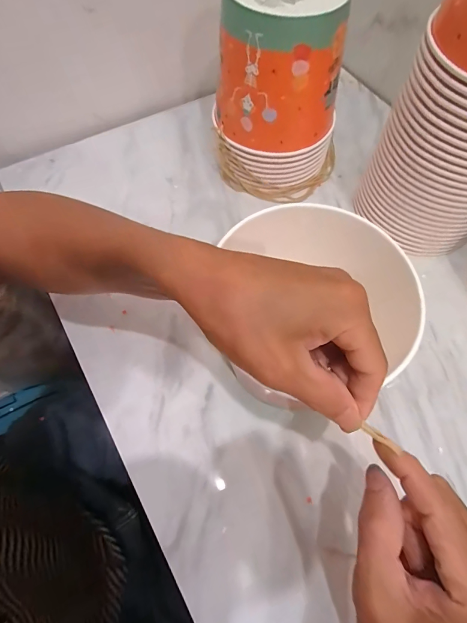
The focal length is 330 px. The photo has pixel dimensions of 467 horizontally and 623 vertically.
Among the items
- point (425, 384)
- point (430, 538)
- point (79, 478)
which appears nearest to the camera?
point (430, 538)

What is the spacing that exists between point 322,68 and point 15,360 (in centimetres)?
61.7

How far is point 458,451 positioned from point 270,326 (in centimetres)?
28.7

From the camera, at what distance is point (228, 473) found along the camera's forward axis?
1.042 ft

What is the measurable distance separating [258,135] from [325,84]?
89 mm

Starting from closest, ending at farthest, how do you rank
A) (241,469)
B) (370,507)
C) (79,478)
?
(370,507) → (241,469) → (79,478)

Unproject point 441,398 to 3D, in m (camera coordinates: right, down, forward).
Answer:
(0.224, 0.094, 0.349)

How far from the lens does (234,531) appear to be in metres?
0.296

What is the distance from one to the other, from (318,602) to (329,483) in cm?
8.9

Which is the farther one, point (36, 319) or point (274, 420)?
point (36, 319)

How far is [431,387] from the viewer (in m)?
0.354

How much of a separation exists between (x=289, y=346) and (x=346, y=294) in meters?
0.039

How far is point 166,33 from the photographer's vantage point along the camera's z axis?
1.590ft

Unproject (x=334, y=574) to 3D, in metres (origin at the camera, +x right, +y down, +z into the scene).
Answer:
(0.085, 0.220, 0.273)

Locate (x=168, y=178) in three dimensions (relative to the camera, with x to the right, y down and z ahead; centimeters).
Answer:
(-9.2, -18.9, 48.5)

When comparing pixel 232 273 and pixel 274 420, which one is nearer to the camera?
pixel 232 273

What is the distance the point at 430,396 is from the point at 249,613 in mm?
265

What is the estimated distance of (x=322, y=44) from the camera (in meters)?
0.329

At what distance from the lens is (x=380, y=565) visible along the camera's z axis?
17.5cm

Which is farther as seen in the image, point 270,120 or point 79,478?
point 79,478

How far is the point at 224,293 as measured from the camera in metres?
0.174

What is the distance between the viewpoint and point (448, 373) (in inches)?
14.20

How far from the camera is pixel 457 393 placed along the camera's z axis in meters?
0.350
